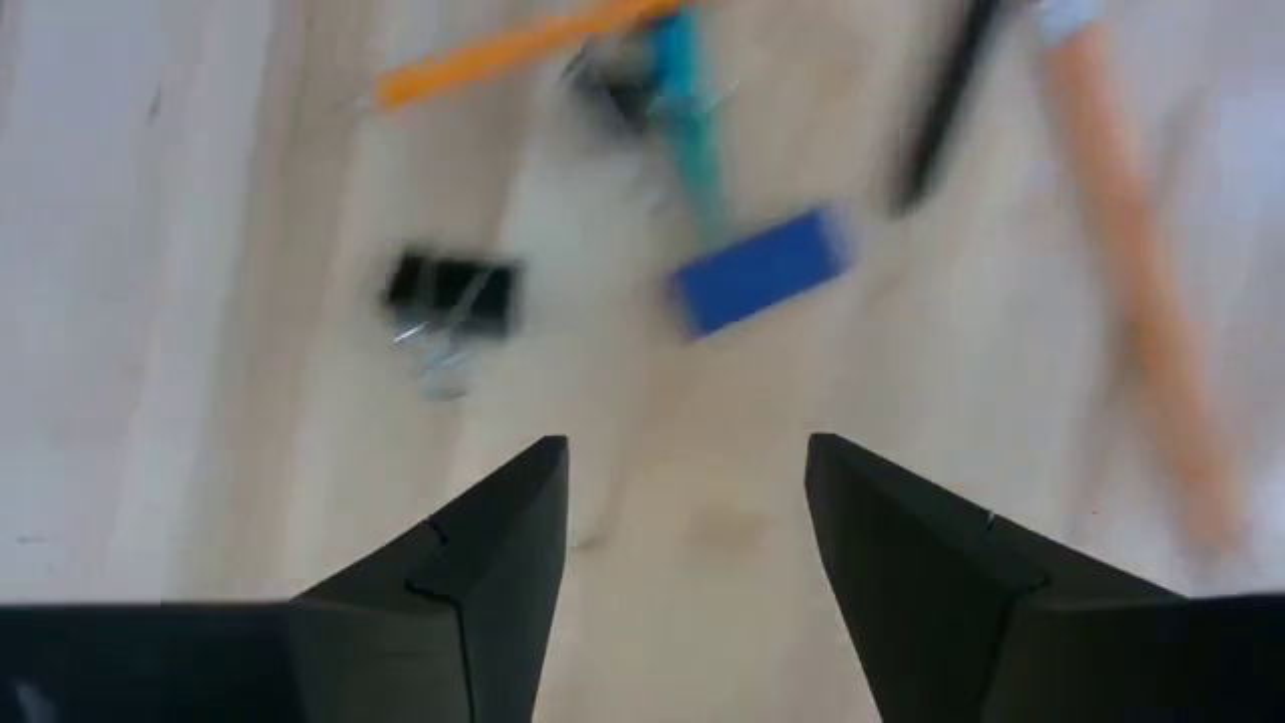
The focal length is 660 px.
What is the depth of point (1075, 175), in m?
0.19
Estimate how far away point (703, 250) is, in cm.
18.2
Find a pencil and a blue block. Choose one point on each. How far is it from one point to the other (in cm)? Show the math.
Pencil: at (510, 49), depth ≈ 16.0 cm
Blue block: at (763, 270), depth ≈ 17.7 cm
Offset in the image plane ≈ 8.4 cm
Depth offset = 17.7 - 16.0 = 1.7 cm
Total distance = √(offset in the image plane² + depth offset²) = √(8.4² + 1.7²) = 8.6 cm
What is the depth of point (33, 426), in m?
0.17
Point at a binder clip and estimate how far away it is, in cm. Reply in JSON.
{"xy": [446, 302], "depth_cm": 17.0}
